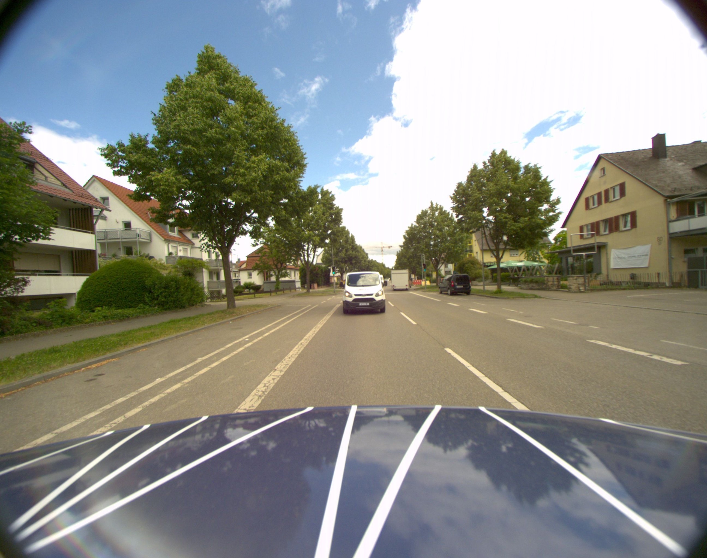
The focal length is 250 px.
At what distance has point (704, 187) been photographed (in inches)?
669

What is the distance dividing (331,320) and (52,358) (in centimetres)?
757

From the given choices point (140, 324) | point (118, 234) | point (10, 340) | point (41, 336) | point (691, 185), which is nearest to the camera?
point (10, 340)

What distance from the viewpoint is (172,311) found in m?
12.6

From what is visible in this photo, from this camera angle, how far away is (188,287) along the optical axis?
13.7m

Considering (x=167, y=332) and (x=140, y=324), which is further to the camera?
(x=140, y=324)

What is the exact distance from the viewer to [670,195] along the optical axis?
672 inches

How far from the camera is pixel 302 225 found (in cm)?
2644

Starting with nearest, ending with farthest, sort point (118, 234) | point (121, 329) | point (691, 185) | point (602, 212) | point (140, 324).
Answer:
1. point (121, 329)
2. point (140, 324)
3. point (691, 185)
4. point (602, 212)
5. point (118, 234)

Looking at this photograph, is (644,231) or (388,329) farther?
(644,231)

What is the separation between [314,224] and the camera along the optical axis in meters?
25.8

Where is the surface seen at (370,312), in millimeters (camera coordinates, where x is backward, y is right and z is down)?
(-12607, 807, 1560)

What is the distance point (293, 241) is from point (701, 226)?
29716mm

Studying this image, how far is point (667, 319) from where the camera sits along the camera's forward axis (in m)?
8.52

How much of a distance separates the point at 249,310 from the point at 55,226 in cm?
791

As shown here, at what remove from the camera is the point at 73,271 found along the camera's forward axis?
53.5 feet

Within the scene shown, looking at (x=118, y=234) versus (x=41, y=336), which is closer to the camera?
(x=41, y=336)

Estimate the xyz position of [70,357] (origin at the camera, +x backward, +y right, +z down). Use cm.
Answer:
(-563, -645, 172)

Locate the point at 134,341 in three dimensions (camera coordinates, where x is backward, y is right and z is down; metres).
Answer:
(-7.03, -6.23, 1.68)

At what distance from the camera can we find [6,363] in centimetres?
543

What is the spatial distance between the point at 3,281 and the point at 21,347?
1.89 m

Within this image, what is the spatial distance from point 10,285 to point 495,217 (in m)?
20.9

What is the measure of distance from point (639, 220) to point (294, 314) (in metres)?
26.7
